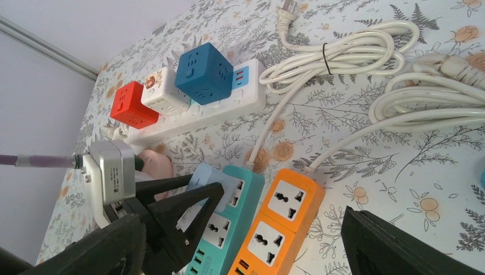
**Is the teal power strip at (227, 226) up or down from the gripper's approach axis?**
down

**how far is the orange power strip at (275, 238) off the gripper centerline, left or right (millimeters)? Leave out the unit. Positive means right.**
+28

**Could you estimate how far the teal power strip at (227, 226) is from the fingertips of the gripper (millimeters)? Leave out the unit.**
206

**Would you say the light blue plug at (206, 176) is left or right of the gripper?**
left

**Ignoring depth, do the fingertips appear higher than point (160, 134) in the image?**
no

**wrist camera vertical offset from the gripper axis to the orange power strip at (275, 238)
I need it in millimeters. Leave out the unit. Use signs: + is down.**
+128

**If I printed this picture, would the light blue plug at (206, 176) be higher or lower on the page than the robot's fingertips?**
higher

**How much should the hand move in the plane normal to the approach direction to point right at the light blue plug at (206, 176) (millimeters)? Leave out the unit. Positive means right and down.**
[-45, +74]

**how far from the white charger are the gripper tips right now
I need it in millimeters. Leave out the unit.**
321

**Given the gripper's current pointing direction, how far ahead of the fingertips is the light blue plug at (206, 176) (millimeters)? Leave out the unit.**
145

